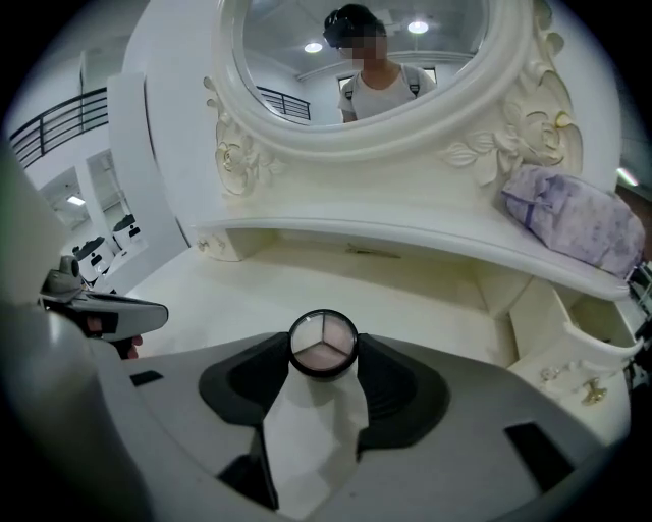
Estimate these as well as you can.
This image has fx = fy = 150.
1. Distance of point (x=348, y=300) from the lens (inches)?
It's about 6.7 inches away.
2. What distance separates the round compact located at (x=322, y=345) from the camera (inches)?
3.7 inches from the camera.
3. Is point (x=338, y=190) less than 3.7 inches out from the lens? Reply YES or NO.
NO.
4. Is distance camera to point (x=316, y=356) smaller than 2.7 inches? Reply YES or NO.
NO.
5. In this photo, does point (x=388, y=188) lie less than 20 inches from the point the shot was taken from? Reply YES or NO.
YES.
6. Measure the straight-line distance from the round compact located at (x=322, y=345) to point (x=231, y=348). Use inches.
approx 2.2 inches
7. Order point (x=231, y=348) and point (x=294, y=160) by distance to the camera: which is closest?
Point (x=231, y=348), it seems.
